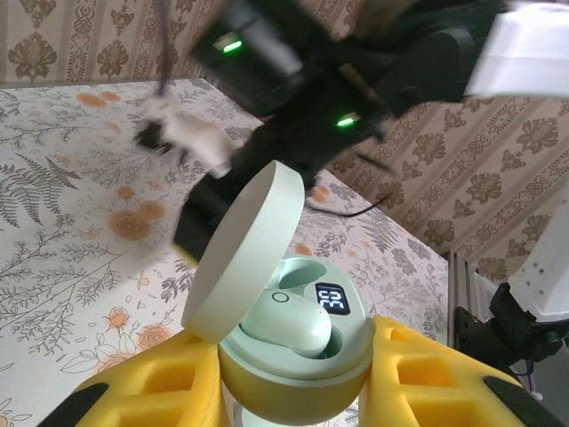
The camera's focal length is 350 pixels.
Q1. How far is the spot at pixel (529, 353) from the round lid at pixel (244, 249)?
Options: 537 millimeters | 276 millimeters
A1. 537 millimeters

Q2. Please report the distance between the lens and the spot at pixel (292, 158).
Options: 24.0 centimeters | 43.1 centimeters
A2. 24.0 centimeters

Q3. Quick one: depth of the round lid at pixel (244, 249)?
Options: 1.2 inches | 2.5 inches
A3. 2.5 inches

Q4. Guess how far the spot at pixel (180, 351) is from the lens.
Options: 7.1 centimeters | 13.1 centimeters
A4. 7.1 centimeters

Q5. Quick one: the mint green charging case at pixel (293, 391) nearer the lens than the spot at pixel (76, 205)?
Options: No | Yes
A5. Yes

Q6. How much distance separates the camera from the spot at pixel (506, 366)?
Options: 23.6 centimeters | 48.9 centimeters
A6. 48.9 centimeters

